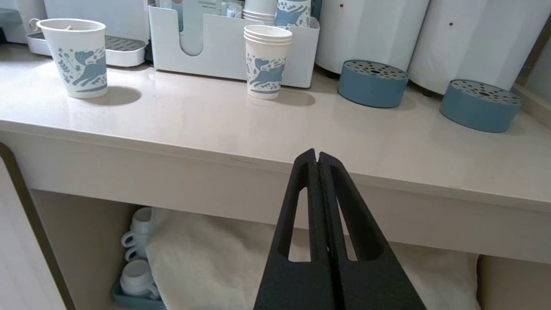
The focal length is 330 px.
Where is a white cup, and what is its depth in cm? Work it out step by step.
Position in the image: (137, 278)
Opposite edges: (130, 262), (142, 297)
Span in pixels = sqrt((142 - 130)**2 + (297 - 262)**2) = 37 px
True span ~ 7.9 cm
Depth = focal length * true span / span in pixels = 330 * 7.9 / 37 = 70.5 cm
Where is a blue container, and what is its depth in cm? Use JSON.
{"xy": [480, 105], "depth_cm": 52.6}
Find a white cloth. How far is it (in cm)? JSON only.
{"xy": [206, 249], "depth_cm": 67.1}
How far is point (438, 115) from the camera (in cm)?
57.5
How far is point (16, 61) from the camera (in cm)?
53.2
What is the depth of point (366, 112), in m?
0.540
